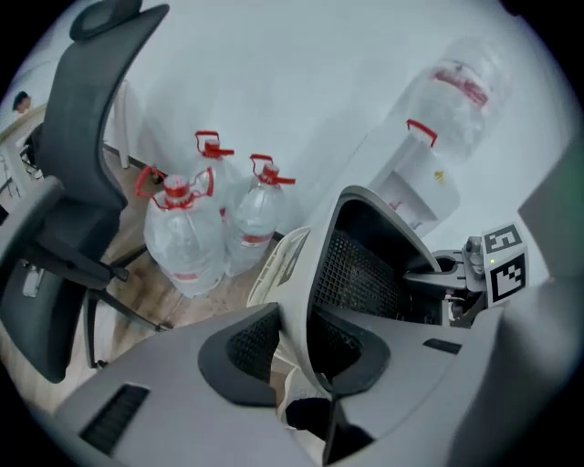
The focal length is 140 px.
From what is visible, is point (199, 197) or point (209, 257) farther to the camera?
point (209, 257)

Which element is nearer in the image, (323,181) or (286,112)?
(286,112)

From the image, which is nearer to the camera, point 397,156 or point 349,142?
point 397,156

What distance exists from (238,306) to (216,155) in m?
0.67

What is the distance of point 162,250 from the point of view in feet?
0.98

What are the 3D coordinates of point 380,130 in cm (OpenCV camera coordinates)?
(26.7, -30.7, 30.8)

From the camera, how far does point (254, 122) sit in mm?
499

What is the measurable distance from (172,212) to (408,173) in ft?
1.93

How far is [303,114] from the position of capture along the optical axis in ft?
1.45

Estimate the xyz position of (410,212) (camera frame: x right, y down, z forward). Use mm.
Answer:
(361, -67, 337)

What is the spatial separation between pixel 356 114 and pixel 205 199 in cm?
60.2

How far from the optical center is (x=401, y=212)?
1.145ft

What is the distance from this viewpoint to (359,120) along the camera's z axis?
0.41 metres

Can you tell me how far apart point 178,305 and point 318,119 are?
989mm

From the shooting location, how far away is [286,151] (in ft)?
1.87

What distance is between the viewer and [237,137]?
21.95 inches

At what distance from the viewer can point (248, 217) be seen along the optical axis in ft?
1.77

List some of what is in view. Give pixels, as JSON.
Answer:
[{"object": "container", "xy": [365, 264]}]
